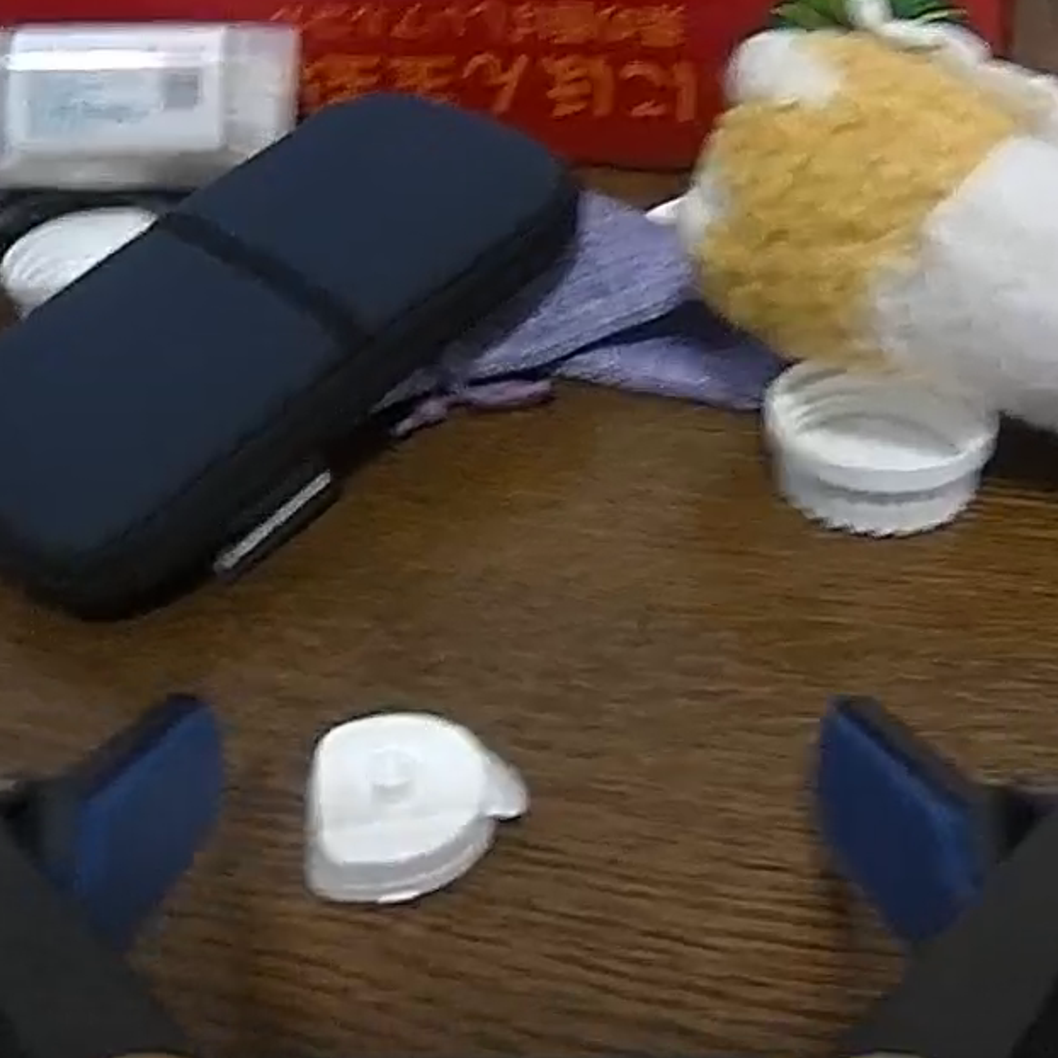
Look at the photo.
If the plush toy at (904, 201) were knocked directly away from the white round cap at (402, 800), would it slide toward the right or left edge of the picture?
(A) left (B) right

(B) right

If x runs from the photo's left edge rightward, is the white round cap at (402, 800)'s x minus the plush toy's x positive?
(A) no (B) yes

(A) no

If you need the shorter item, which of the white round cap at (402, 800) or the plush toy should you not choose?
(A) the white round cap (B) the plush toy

(B) the plush toy

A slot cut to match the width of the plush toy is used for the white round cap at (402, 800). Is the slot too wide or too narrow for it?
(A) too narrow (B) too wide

(B) too wide

